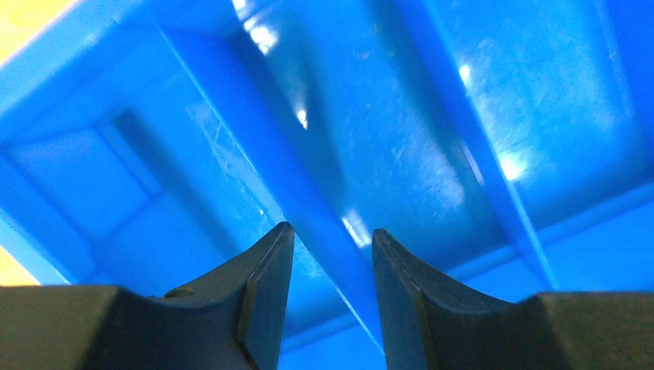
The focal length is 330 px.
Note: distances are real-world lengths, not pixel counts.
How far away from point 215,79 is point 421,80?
102mm

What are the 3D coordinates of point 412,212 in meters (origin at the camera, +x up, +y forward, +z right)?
(-0.014, 0.199, 0.048)

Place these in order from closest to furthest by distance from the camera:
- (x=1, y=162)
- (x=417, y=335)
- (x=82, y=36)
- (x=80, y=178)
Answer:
(x=417, y=335) < (x=82, y=36) < (x=1, y=162) < (x=80, y=178)

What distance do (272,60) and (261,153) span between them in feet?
0.18

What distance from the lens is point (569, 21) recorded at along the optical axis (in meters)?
0.16

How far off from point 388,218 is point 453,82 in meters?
0.09

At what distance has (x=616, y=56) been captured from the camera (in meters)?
0.16

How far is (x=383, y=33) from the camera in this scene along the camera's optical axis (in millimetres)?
166

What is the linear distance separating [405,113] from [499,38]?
5.8 centimetres

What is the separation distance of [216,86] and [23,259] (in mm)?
126

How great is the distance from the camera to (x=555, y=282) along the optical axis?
15.4cm

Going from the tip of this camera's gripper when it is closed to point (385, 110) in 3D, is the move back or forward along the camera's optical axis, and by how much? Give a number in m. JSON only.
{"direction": "forward", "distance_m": 0.030}

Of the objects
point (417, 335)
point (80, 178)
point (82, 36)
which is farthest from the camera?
point (80, 178)

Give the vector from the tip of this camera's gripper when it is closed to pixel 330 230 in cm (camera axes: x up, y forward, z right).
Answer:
(-0.4, 3.5, -0.1)

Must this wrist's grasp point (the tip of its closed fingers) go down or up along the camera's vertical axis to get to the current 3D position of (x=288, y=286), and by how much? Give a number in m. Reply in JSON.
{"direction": "down", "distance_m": 0.020}

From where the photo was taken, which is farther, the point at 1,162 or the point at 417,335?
the point at 1,162

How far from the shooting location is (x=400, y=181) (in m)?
0.19

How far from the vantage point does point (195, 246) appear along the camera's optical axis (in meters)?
0.21

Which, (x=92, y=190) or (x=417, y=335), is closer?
(x=417, y=335)

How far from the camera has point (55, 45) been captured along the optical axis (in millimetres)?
121

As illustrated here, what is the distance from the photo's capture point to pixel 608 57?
163 millimetres

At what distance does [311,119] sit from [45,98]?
0.12 meters

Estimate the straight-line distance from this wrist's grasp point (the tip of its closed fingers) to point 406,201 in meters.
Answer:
0.07

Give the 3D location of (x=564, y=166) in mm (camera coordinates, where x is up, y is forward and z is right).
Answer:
(12, 172, 121)

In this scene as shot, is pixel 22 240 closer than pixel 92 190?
Yes

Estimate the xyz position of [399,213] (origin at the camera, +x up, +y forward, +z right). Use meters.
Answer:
(-0.015, 0.200, 0.040)

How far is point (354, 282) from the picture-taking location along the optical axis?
180 millimetres
